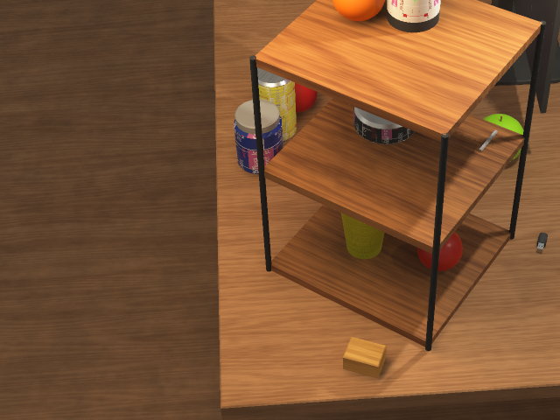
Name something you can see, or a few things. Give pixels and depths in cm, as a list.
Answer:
- block (364,357): 150.2 cm

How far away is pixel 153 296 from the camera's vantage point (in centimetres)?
245.6

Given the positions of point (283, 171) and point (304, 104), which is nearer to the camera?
point (283, 171)

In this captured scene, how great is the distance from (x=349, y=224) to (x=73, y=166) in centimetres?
130.9

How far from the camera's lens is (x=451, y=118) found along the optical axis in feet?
4.22

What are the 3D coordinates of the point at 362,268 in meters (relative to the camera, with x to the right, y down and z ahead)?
(0.117, 0.082, 1.630)

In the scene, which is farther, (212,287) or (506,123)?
(212,287)

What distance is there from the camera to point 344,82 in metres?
1.34

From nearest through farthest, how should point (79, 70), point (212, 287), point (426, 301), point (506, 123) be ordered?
point (426, 301)
point (506, 123)
point (212, 287)
point (79, 70)

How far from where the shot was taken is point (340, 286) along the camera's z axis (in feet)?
5.28

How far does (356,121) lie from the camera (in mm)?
1538

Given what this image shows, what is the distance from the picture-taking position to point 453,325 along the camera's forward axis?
156.6cm

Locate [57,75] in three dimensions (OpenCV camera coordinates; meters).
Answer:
(-0.580, -0.350, 2.999)

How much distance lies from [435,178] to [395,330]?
0.22 meters

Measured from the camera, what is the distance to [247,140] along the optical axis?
173.8cm

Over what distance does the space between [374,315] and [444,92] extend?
1.244 feet

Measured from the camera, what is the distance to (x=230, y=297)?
63.77 inches

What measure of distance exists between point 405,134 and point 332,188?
13.2 cm
